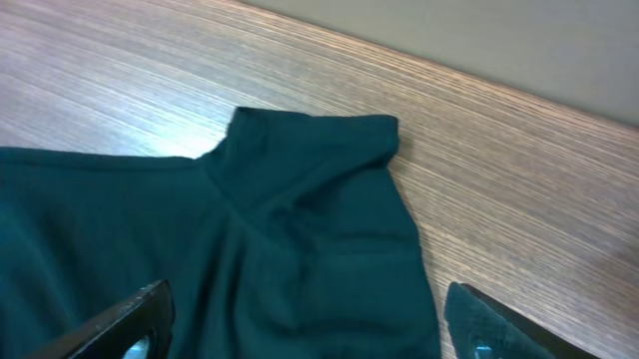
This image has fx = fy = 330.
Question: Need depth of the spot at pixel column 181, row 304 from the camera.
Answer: Roughly 24.2 cm

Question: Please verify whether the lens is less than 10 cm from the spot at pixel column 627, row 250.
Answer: No

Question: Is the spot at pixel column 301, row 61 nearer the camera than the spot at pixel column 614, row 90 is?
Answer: No

